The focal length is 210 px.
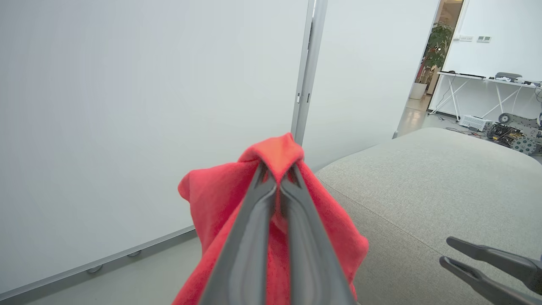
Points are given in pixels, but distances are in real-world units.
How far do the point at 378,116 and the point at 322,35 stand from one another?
702 millimetres

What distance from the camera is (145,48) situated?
42.0cm

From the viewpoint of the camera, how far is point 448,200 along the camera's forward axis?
442 mm

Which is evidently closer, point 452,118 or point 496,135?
point 496,135

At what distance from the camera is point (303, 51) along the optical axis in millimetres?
694

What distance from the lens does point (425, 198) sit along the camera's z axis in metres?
0.448

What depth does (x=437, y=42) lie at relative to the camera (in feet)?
11.345

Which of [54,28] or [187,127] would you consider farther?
[187,127]

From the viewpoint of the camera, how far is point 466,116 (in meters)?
3.084

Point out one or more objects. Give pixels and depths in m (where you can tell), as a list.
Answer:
- wheeled machine [514, 134]
- potted plant [435, 46]: 3.498 m
- white bench [499, 84]: 2.802 m

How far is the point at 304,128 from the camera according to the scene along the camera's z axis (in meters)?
0.847

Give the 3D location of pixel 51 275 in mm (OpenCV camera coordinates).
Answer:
(-543, 325, 462)

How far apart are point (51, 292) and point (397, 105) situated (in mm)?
1731

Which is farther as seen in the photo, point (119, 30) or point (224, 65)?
point (224, 65)

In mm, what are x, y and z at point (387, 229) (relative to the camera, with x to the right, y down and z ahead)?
(236, 171, 410)

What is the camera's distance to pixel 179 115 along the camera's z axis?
51.9 centimetres

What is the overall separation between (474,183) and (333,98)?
1.789ft

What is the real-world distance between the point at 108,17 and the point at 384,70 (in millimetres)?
1125
